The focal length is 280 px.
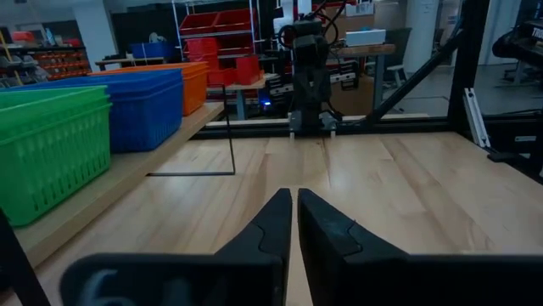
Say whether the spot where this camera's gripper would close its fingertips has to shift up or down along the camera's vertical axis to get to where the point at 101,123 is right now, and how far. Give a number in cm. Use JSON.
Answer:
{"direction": "up", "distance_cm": 4.7}

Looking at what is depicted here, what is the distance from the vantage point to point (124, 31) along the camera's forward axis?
429.4 cm

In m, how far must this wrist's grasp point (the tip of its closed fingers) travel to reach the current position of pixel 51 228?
0.167

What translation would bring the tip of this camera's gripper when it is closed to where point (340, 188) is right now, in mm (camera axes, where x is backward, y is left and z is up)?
(-358, -104, -34)

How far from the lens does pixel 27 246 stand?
15.9cm

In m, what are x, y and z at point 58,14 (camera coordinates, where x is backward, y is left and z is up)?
(-4.223, 3.343, 2.213)

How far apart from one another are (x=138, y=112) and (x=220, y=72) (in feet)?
6.461

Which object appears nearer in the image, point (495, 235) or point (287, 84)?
point (495, 235)

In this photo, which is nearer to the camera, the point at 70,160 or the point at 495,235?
the point at 70,160

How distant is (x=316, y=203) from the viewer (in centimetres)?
9.0

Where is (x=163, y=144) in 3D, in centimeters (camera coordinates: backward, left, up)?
(-30.5, 12.2, 1.4)

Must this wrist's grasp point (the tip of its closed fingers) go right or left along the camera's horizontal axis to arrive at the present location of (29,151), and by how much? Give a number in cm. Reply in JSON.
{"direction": "left", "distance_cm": 16.6}

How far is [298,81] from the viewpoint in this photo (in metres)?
0.544

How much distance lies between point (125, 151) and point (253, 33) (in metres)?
2.984

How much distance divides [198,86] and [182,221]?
0.217m

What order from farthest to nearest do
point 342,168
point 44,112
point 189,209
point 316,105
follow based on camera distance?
point 316,105
point 342,168
point 189,209
point 44,112

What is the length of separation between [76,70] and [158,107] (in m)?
5.133

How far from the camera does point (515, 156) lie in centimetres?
51.2

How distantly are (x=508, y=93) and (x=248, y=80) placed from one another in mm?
3850

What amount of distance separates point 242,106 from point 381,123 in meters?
2.074

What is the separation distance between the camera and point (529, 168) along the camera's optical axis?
1.598ft

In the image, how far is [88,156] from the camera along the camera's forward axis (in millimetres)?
226

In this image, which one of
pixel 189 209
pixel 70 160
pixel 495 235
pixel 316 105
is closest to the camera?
pixel 70 160

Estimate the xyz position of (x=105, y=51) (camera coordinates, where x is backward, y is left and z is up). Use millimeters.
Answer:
(-4474, 2759, 1729)

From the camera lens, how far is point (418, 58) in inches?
164.79

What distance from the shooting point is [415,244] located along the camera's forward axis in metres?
0.330

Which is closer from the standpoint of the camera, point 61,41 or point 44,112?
point 44,112
